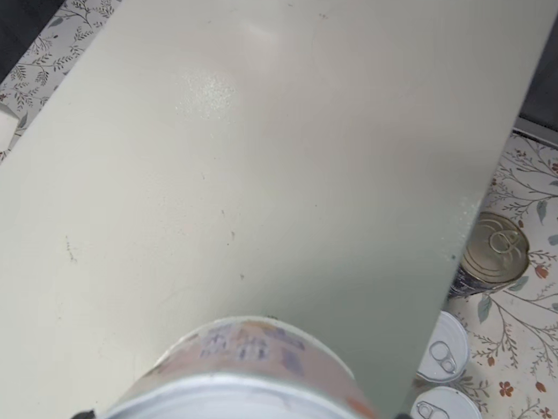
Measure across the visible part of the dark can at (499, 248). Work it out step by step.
Real span ≈ 7.9 cm
Opposite edges: (483, 292), (510, 220)
Span in pixels = √((510 − 483)² + (292 − 220)²) = 77 px
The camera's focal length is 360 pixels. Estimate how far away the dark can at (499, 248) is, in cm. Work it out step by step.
Distance from the camera = focal length × real span ÷ span in pixels = 360 × 7.9 ÷ 77 = 36.9 cm
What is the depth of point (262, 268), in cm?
15.4
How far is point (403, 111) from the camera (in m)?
0.17
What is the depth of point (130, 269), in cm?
16.0
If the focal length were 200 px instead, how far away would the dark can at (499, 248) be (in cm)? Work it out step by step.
Distance from the camera = focal length × real span ÷ span in pixels = 200 × 7.9 ÷ 77 = 20.5 cm
